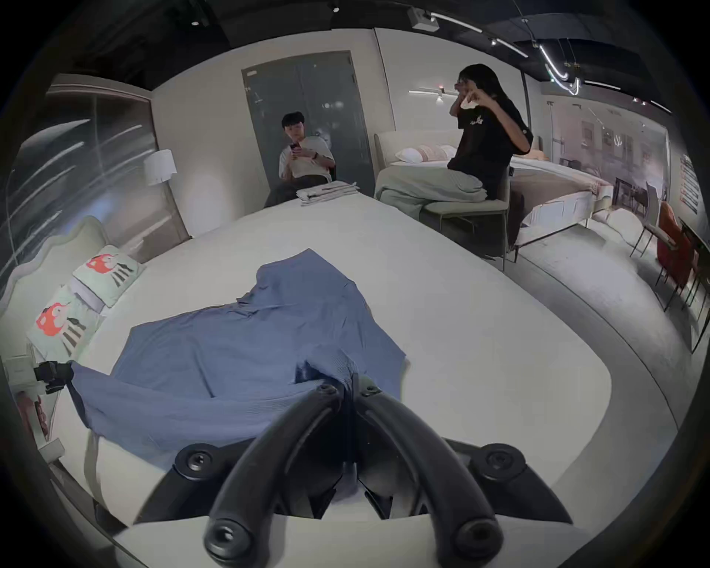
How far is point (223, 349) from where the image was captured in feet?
0.91

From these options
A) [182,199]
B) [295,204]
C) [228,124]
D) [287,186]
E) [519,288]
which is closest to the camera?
[519,288]

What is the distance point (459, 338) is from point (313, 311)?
0.21 meters

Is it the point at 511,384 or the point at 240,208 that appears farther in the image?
the point at 240,208

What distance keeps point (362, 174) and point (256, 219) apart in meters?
2.20

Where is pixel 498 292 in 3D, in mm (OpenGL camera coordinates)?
(236, -12, -295)

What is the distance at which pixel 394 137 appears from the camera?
91.26 inches

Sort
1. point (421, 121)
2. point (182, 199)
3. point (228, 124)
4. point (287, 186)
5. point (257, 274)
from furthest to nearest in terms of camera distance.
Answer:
1. point (421, 121)
2. point (182, 199)
3. point (228, 124)
4. point (287, 186)
5. point (257, 274)

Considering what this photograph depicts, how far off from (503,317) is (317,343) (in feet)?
0.88

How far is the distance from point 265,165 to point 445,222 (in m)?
2.42

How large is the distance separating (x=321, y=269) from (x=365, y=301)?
0.14 meters

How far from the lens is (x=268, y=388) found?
20.5 cm

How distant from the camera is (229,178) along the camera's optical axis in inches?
85.86

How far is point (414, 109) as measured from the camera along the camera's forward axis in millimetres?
2275

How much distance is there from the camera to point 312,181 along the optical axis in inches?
59.14

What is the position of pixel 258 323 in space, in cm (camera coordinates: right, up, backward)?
(-15.6, -6.1, -31.4)

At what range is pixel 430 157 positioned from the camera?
7.134ft

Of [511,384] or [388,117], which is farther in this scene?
[388,117]

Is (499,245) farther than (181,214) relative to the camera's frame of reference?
No

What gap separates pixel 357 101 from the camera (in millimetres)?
2102

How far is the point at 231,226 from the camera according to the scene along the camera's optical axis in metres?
1.02

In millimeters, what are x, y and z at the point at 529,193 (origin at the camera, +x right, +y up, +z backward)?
(1064, 560, -905)

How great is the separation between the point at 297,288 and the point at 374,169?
9.463 ft
